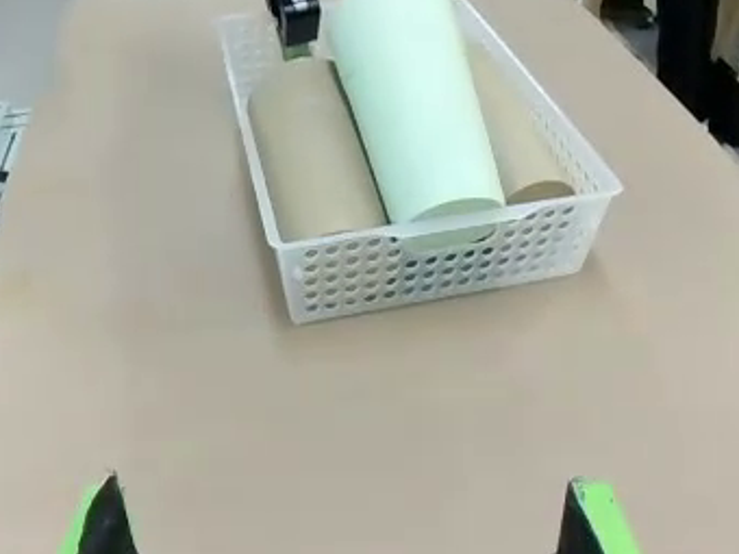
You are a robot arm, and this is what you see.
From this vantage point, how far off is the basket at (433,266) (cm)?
45.5 cm.
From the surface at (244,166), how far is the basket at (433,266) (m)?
0.210 m.
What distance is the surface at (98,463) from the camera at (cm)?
39.3 cm.
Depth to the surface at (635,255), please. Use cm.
51.9 cm.
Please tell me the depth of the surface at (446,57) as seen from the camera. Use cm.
45.3 cm.
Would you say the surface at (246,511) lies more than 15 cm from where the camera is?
Yes.
